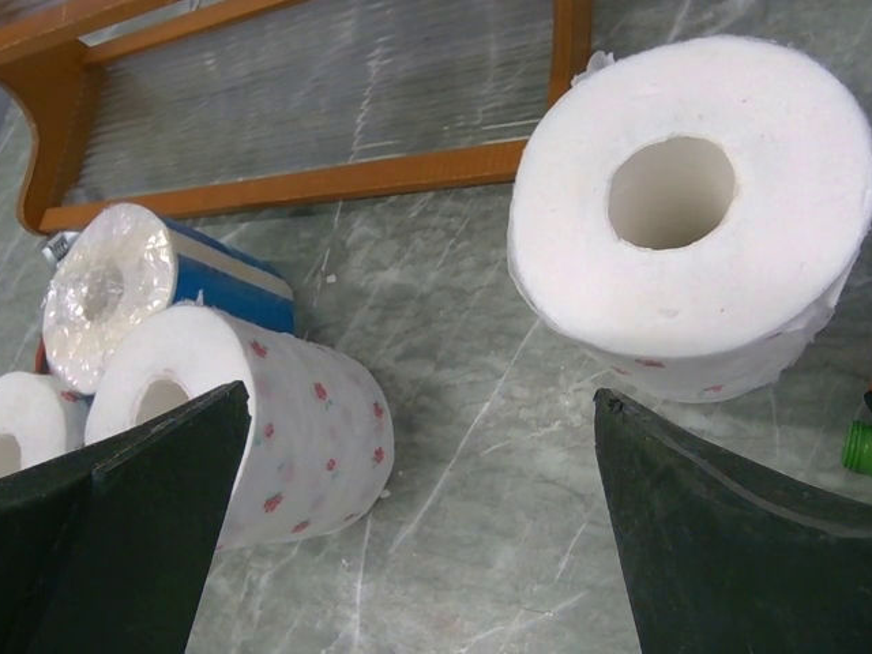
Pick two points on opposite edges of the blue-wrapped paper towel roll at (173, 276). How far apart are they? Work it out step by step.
True size ≈ 12.2 cm
Endpoints: (44, 317), (246, 254)
Size in the image = √((246 - 44)² + (317 - 254)²) = 212 px
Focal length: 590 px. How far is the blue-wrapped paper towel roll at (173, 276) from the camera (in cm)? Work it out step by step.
Distance from the camera = focal length · true size / size in the image = 590 · 12.2 / 212 = 34.0 cm
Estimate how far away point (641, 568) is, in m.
0.113
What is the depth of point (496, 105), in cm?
36.5
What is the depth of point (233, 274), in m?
0.352
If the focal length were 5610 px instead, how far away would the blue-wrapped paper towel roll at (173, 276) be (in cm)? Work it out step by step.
Distance from the camera = focal length · true size / size in the image = 5610 · 12.2 / 212 = 322.8 cm
